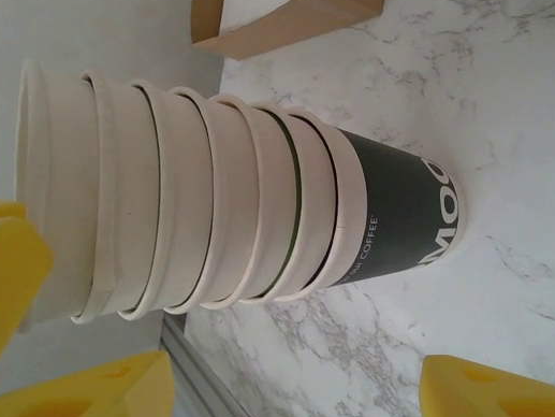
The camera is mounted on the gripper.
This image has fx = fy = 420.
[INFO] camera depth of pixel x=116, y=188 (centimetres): 11.1
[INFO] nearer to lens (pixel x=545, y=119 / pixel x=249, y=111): pixel x=249, y=111
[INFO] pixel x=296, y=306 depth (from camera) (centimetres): 35.6
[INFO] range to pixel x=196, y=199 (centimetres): 12.4
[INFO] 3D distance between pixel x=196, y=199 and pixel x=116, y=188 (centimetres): 2.3
